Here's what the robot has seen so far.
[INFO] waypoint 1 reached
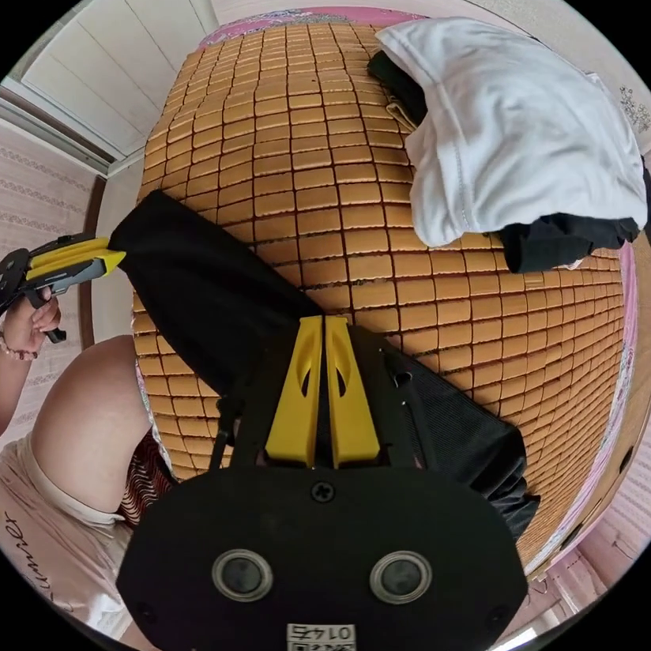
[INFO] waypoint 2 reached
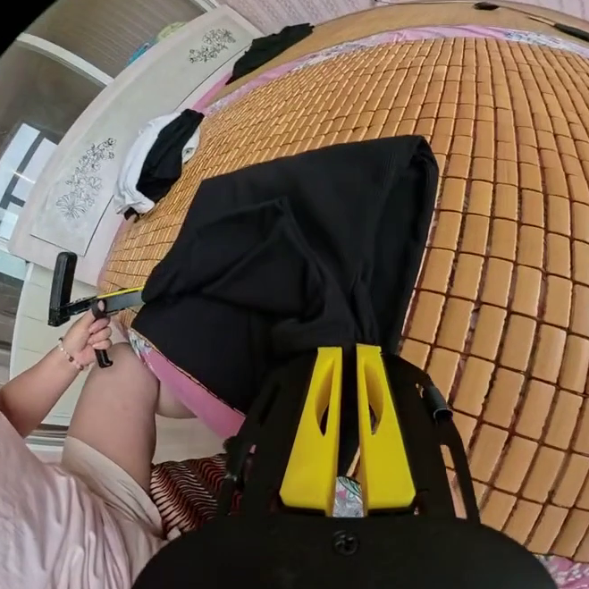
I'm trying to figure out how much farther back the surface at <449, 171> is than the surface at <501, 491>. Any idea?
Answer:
about 109 mm
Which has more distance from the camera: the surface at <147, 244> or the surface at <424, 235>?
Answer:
the surface at <147, 244>
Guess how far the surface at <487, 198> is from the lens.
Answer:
about 166 mm
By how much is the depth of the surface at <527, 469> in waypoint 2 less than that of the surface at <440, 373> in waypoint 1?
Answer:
106 mm
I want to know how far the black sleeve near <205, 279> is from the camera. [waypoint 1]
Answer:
about 176 mm
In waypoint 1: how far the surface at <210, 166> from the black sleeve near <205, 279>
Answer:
about 123 mm
